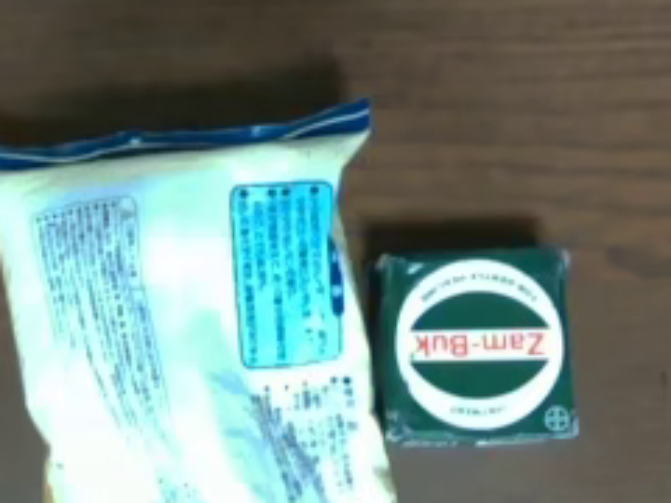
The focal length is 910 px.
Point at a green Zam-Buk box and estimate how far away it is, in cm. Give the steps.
Pixel: (473, 328)
Edges: (470, 251), (480, 444)
Size in the image = √((480 − 470)² + (444 − 251)²) = 193 px
Actual size ≈ 6.3 cm
Distance from the camera = focal length × actual size ÷ size in the image = 910 × 6.3 ÷ 193 = 29.7 cm
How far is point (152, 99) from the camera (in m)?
0.33
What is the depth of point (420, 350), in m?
0.30
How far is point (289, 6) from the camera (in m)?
0.34
